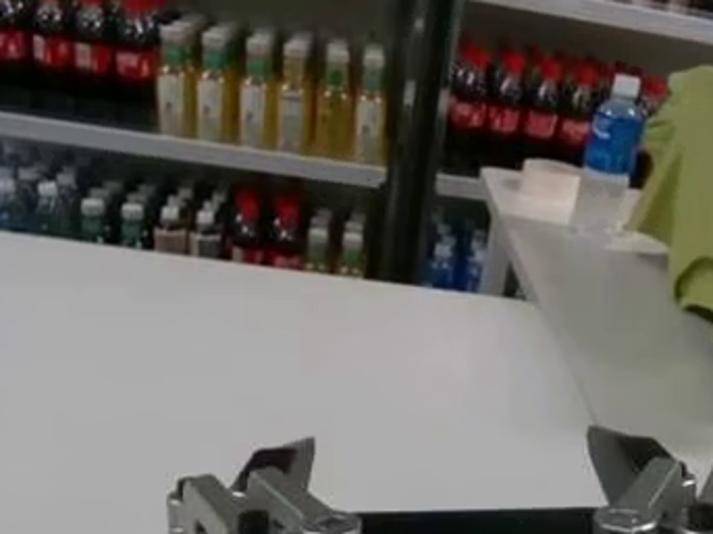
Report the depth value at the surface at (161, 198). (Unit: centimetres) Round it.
About 149 cm from the camera.
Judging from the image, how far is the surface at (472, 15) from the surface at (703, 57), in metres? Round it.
Looks like 0.53 m.
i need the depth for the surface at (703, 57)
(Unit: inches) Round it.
Close to 56 in.
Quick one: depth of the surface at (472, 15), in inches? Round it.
Roughly 55 in.
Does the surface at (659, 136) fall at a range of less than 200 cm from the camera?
Yes
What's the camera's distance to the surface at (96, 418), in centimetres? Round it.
Somewhere near 41 cm.
